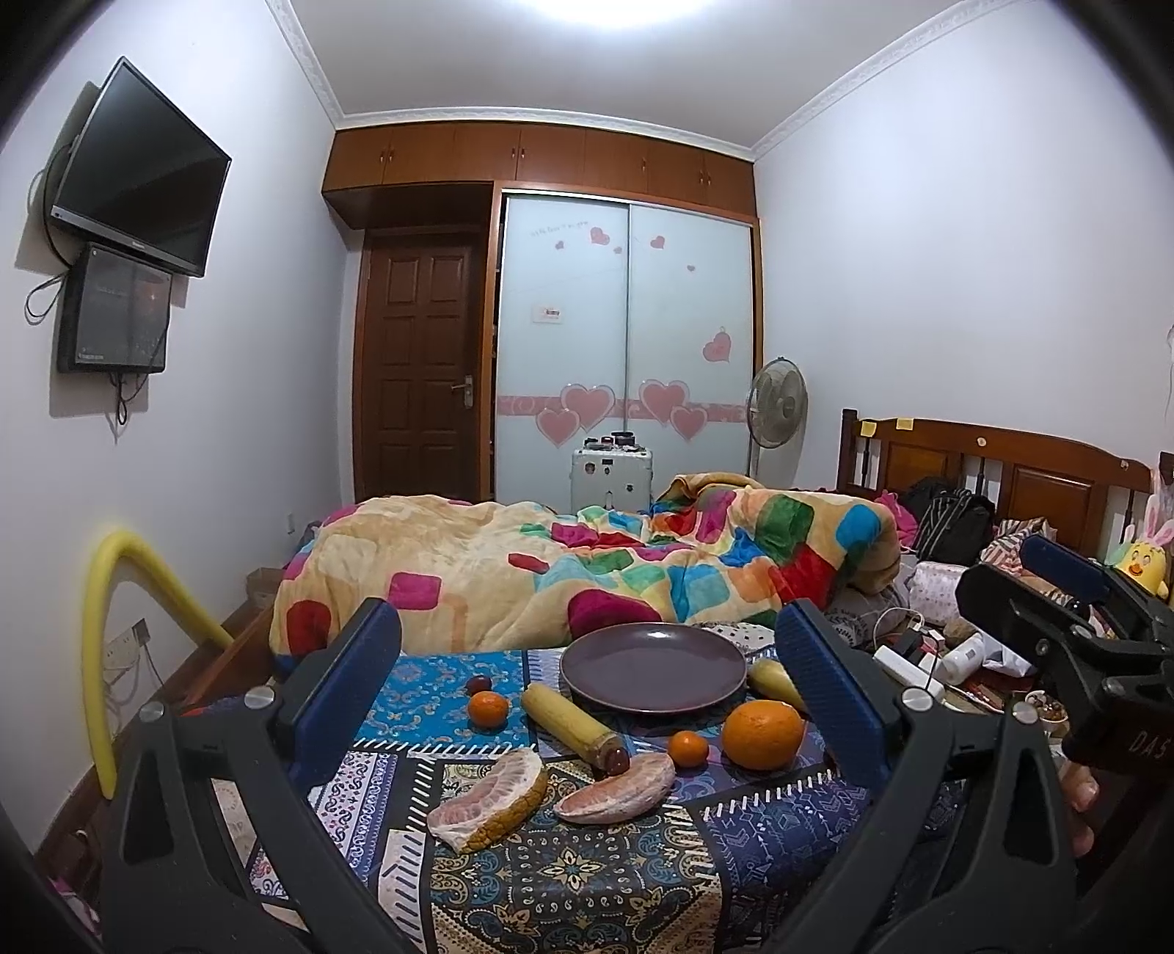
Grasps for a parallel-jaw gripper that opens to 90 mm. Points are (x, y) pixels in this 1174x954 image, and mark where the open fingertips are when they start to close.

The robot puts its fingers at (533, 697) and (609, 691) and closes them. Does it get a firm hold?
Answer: No

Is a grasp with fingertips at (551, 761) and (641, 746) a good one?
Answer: Yes

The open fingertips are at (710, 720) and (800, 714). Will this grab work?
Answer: No

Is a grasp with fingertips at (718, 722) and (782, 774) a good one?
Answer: Yes

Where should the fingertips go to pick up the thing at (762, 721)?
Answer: [[715, 747], [806, 736]]

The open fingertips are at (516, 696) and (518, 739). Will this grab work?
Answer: No

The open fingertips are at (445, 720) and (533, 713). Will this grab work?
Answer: No

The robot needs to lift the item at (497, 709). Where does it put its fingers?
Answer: [[469, 732], [514, 704]]

